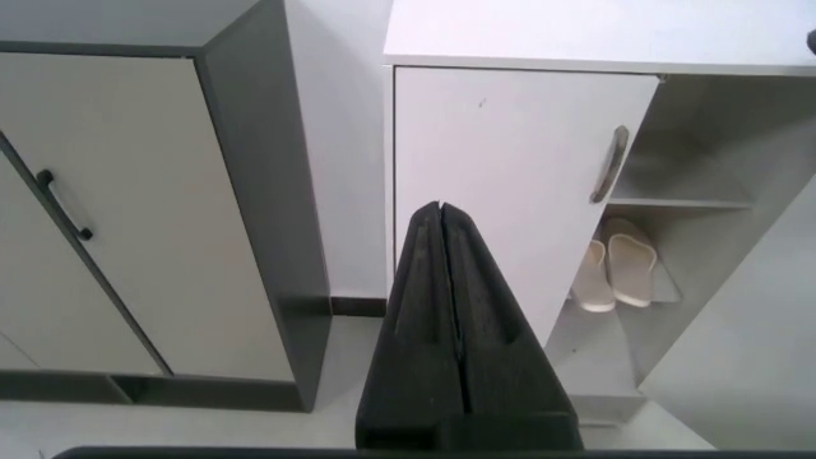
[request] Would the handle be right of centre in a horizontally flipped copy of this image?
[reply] no
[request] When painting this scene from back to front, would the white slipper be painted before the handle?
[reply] yes
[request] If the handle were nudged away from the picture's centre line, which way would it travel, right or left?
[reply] right
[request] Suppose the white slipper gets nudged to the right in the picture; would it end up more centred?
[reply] no
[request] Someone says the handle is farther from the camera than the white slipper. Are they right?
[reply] no
